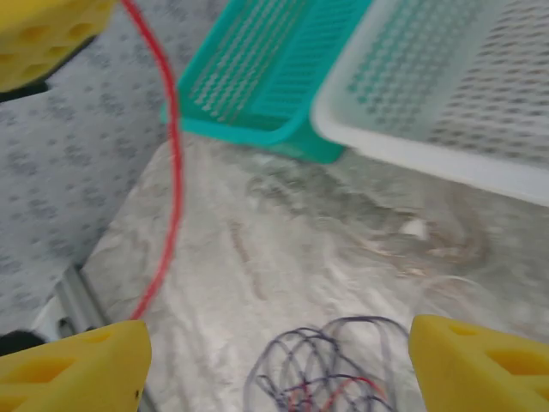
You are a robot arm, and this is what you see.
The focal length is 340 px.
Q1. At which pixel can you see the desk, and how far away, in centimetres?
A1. <326, 222>, 34 centimetres

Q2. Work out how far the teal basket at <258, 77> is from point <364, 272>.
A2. Approx. 34 centimetres

